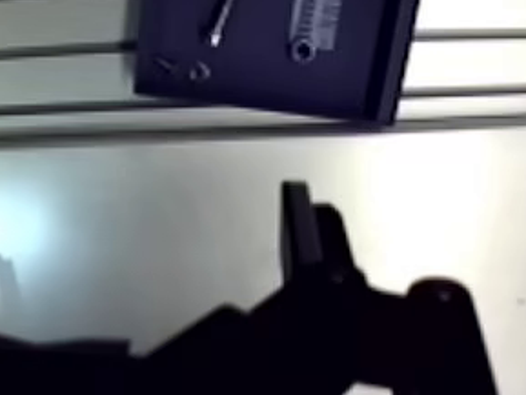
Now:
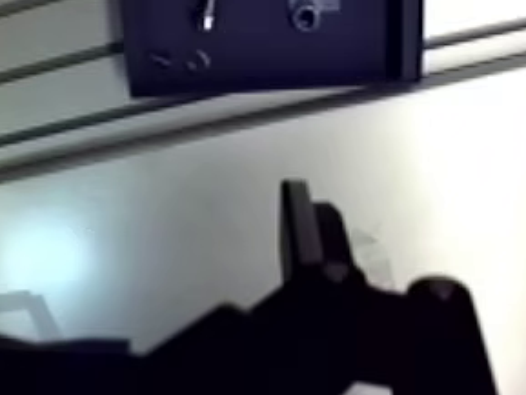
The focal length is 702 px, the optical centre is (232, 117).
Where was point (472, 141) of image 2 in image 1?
[428, 186]
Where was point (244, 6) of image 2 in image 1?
[250, 30]
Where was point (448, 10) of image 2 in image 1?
[428, 66]
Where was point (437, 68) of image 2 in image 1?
[409, 116]
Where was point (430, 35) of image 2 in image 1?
[408, 86]
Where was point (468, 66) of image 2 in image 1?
[437, 119]
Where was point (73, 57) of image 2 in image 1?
[86, 47]
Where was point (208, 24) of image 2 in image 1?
[215, 40]
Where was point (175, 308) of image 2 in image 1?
[132, 294]
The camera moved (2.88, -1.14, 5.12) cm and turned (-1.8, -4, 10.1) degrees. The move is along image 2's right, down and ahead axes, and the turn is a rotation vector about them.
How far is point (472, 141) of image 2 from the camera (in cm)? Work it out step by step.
Same point in image 1: (428, 186)
Lens distortion: too large to triangulate
Depth by eye ≈ 52.9 cm
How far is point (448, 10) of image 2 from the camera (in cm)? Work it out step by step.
Same point in image 1: (428, 66)
Lens distortion: too large to triangulate
Depth by eye ≈ 50.1 cm
